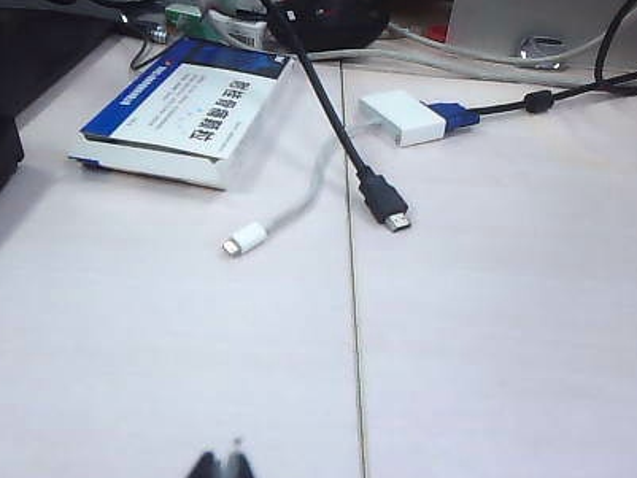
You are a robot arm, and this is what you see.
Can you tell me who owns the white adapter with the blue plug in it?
No, I can't tell who owns the adapter from this photo.
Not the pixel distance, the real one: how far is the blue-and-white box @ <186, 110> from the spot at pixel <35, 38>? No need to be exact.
Somewhere around 0.19 meters.
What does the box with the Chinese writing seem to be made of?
It seems to be made of thin printed cardboard.
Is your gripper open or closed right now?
It looks closed or nearly closed, since the two dark tips at the bottom of the view are close together.
